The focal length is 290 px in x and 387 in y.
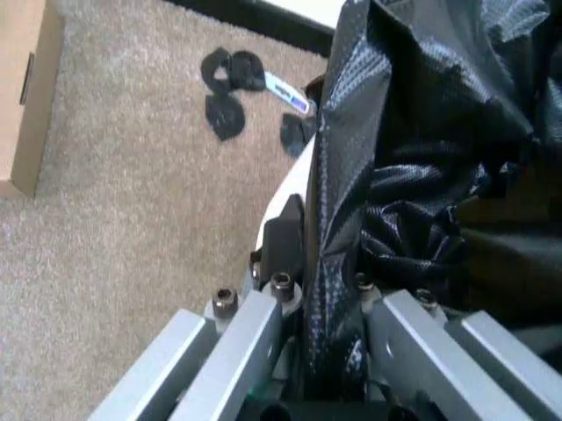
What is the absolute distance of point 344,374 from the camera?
8.2 cm

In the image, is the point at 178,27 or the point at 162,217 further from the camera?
the point at 178,27

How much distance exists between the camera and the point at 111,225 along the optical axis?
0.366 m

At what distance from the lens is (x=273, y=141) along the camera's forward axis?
0.489m

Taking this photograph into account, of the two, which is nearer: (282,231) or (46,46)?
(282,231)

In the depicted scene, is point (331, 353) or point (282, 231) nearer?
point (331, 353)

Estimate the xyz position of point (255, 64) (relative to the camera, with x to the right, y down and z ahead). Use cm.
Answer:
(-4.3, -19.7, 50.2)

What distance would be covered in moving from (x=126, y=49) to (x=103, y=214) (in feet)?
0.627

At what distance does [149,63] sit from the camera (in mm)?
428

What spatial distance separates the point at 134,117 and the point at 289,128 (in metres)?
0.248

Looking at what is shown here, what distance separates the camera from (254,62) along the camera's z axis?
503 mm

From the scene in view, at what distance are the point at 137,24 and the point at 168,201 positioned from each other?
0.707ft

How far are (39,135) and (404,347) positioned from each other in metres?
0.429

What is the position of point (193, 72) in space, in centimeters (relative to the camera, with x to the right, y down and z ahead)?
(-13.8, -16.9, 45.4)

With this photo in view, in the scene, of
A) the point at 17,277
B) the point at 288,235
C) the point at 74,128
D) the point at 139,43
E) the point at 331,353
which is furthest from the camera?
the point at 139,43

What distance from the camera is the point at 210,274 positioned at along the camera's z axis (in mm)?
401

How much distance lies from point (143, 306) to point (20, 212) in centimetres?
16.3

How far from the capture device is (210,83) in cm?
46.2

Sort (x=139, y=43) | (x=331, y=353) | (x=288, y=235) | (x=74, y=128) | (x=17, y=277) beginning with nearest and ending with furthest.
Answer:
(x=331, y=353), (x=288, y=235), (x=17, y=277), (x=74, y=128), (x=139, y=43)

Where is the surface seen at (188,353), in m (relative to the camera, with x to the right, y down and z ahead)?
(-0.024, 0.028, 0.073)

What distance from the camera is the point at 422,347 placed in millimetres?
67

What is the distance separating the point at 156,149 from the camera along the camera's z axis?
40.8 centimetres

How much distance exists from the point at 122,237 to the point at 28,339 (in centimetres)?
12.3
